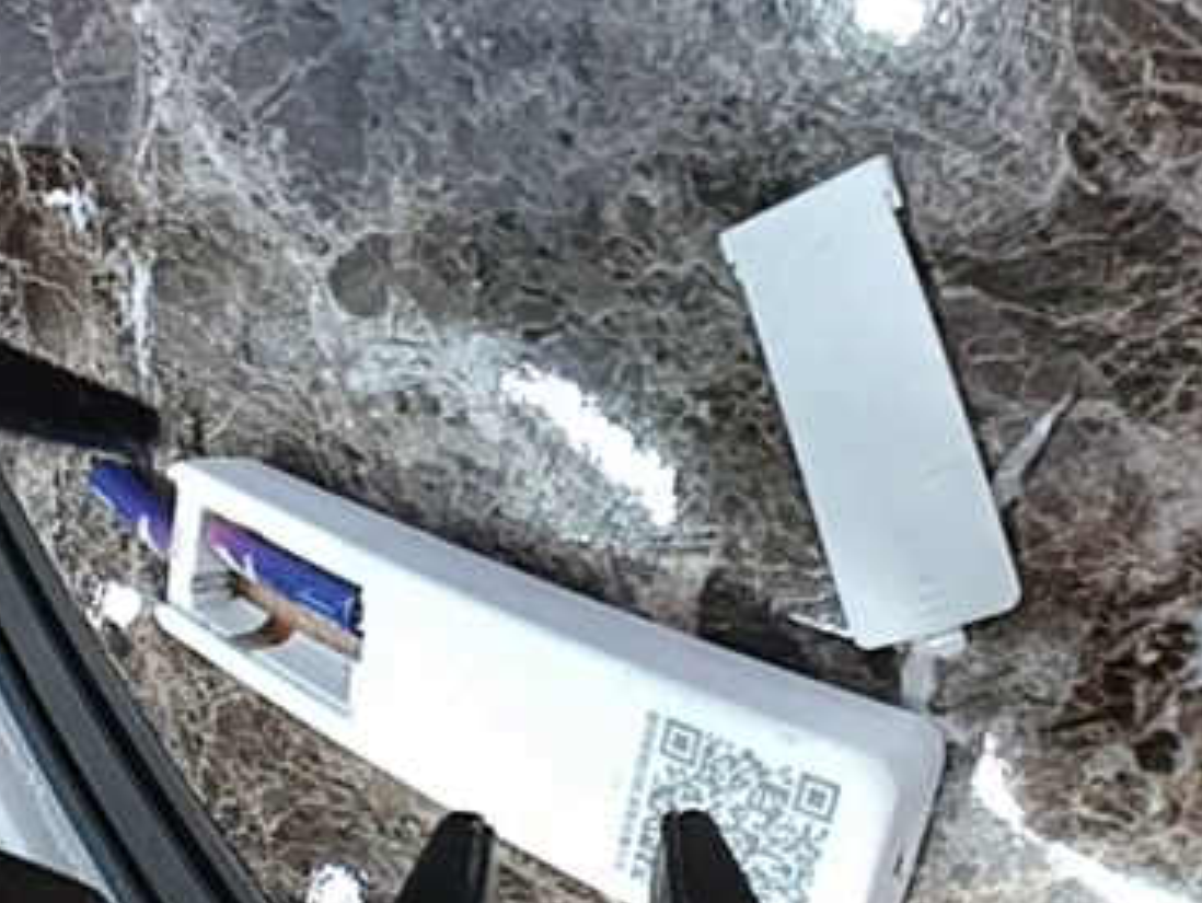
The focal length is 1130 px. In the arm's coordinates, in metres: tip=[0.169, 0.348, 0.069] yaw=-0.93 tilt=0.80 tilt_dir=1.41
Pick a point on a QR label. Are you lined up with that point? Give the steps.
QR label: at (776, 812)
Spot straight below the gripper: (780, 746)
Gap right in the picture ≈ 0.000 m
Gap up in the picture ≈ -0.009 m
Picture right, in the arm's axes = (cos(yaw), sin(yaw)) = (cos(-0.93), sin(-0.93)) = (0.598, -0.802)
Picture up, in the arm's axes = (-sin(yaw), cos(yaw)) = (0.802, 0.598)
Move = gap right × picture right + gap up × picture up = 0.000 × (0.598, -0.802) + (-0.009) × (0.802, 0.598) = (-0.007, -0.005) m
Goal = tip + move = (0.169, 0.348) + (-0.007, -0.005) = (0.162, 0.343) m
Distance to move = √((-0.007)² + (-0.005)²) = 0.009 m
Lined up (within 0.02 m)? 0.009 < 0.02, so yes
